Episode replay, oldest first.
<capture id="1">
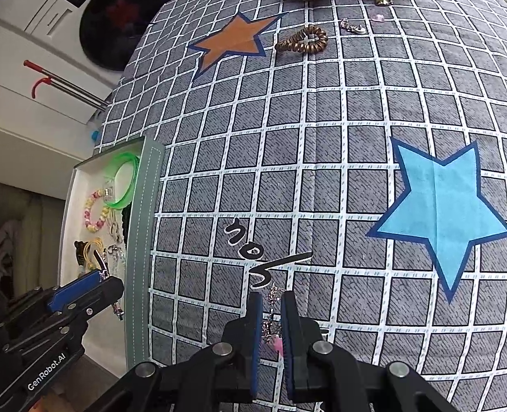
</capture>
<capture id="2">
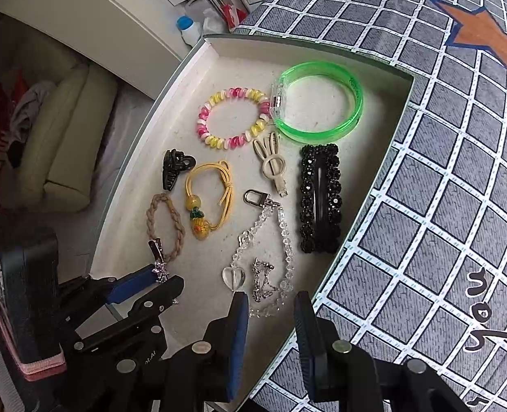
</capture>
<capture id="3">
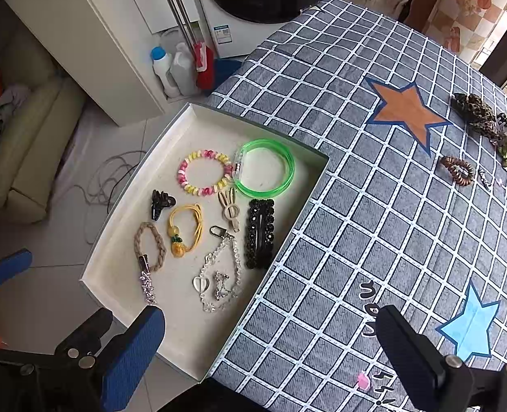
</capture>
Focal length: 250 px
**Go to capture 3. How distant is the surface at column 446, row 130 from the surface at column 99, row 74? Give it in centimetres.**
109.4

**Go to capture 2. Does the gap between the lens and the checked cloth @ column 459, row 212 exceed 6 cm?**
Yes

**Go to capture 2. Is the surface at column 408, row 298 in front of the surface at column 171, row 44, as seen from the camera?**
Yes

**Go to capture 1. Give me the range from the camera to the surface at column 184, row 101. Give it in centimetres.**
30.6

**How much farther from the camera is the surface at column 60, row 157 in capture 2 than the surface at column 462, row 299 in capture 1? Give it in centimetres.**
63.4

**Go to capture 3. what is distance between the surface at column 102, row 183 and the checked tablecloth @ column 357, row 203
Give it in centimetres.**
110.1

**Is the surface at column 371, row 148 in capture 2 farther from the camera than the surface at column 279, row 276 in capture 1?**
No

